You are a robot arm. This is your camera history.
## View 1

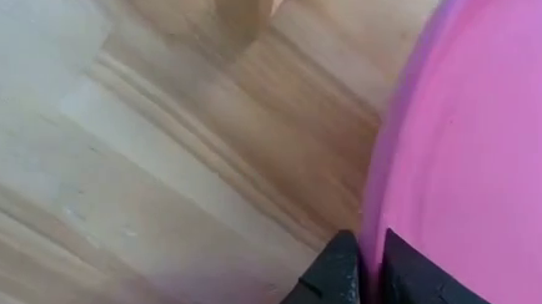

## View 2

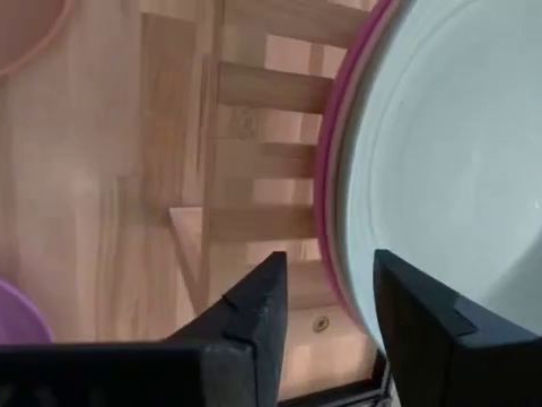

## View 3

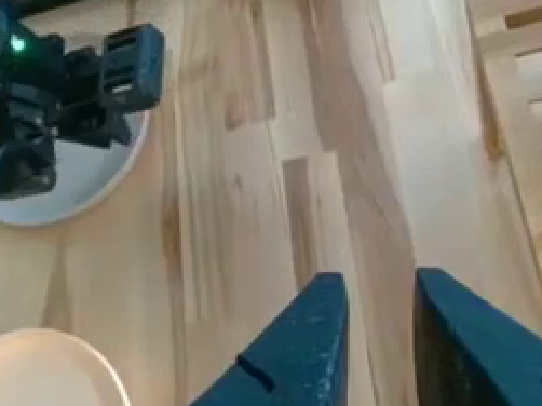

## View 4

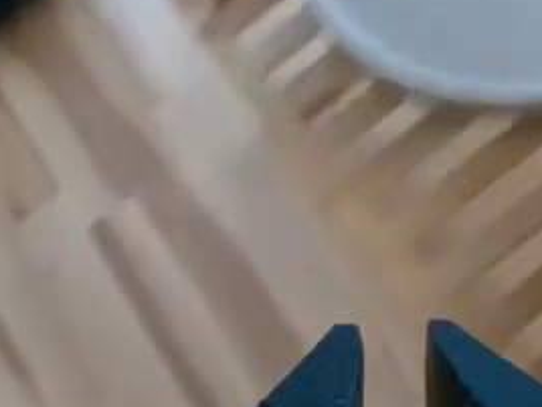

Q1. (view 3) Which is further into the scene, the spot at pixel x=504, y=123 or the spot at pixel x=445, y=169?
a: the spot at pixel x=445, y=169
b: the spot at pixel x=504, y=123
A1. a

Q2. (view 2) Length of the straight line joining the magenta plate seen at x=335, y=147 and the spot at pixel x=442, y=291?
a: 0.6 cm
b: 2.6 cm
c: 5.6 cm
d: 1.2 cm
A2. c

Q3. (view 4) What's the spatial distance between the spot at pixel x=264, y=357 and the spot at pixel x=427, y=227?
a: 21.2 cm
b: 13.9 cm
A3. a

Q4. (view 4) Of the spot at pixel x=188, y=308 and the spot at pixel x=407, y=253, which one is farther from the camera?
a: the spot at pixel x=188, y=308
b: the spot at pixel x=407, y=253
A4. a

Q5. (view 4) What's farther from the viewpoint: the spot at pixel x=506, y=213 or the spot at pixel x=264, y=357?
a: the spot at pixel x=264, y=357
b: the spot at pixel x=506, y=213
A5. a

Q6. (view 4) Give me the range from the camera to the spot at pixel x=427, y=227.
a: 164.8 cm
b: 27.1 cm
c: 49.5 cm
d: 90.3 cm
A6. b

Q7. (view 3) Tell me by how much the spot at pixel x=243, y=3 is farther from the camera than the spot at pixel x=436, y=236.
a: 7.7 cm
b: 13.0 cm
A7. b

